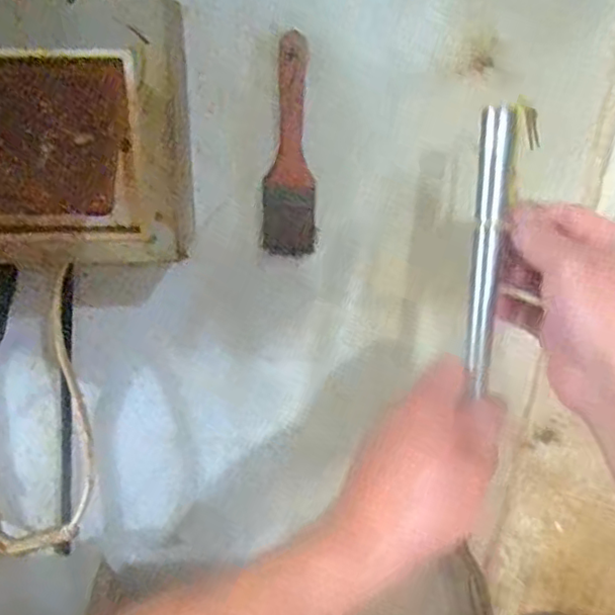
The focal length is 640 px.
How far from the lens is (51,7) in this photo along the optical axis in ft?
1.33

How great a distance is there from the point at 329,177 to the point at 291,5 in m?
0.13

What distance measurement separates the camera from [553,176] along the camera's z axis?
557mm

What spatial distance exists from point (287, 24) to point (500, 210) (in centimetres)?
23.2

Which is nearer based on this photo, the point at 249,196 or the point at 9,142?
the point at 9,142

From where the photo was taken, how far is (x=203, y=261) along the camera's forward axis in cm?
55.7

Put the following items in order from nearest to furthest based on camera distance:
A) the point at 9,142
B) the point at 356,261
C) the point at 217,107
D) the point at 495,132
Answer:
the point at 495,132 < the point at 9,142 < the point at 217,107 < the point at 356,261

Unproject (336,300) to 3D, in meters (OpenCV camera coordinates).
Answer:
(0.026, -0.006, 0.580)

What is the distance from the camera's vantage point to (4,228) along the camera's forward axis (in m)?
0.47

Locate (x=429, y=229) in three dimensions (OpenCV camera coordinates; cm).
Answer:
(10.9, -7.0, 57.2)

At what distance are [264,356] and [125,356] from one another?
0.419ft

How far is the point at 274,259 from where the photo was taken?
1.835 ft

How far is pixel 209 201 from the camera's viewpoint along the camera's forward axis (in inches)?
21.28

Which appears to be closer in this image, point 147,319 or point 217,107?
point 217,107

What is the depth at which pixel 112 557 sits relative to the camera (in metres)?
0.64

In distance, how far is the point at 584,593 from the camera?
0.65 metres

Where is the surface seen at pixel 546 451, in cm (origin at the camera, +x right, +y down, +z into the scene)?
(24.2, 14.6, 64.4)

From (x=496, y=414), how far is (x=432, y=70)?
0.28m

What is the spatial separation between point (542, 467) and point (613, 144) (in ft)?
1.06

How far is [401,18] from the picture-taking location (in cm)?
49.5

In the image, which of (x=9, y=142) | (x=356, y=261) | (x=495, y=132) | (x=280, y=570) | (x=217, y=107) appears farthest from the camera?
(x=356, y=261)

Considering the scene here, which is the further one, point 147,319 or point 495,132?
point 147,319

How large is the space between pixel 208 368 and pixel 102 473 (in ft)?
0.53
